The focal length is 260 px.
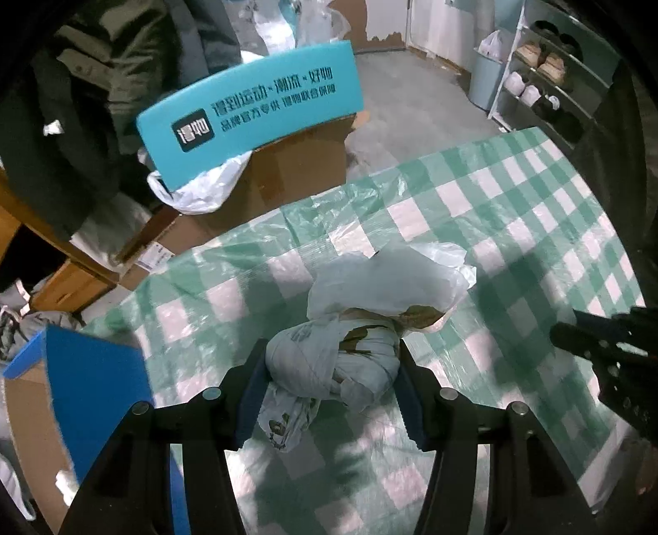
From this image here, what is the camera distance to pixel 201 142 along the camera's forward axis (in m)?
0.300

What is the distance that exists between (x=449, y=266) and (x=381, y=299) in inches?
1.48

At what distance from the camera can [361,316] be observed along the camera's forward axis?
0.104 m

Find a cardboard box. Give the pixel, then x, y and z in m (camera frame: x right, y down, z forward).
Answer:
[288,172], at (-0.074, -0.177, 0.448)

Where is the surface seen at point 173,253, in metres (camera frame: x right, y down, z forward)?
(-0.376, -0.038, 0.536)

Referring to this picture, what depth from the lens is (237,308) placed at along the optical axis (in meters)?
0.199

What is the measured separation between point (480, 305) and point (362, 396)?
0.174 meters

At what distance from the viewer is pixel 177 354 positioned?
17.7 cm

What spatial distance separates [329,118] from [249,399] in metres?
0.411

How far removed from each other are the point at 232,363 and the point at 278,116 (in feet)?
1.103

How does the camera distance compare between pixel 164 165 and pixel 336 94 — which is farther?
pixel 336 94

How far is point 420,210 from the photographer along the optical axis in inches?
8.97

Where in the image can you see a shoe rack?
[551,84]

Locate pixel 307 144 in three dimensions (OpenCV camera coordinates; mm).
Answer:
(-37, -218, 415)

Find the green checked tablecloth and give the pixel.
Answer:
(518, 213)

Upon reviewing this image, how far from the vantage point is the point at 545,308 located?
0.630ft

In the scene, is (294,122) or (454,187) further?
(294,122)

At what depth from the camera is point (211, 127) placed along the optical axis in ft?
0.964

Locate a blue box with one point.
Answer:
(92, 384)

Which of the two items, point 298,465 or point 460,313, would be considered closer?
point 298,465

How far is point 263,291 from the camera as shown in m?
0.205

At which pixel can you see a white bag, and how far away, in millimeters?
(197, 193), 334 millimeters
